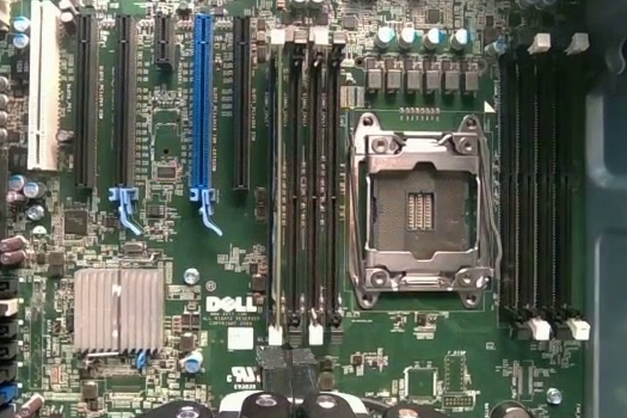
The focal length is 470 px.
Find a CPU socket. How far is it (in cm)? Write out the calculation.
Position in the image: (420, 190)
Edges: (420, 131), (420, 290)
Size in the image = 290 - 131 = 159 px
Actual size ~ 8.4 cm
Depth = focal length * actual size / size in the image = 470 * 8.4 / 159 = 24.8 cm
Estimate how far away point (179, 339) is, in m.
0.249
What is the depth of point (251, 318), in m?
0.250
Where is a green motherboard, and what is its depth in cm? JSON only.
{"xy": [444, 350], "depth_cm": 25.1}
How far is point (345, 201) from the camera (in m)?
0.251
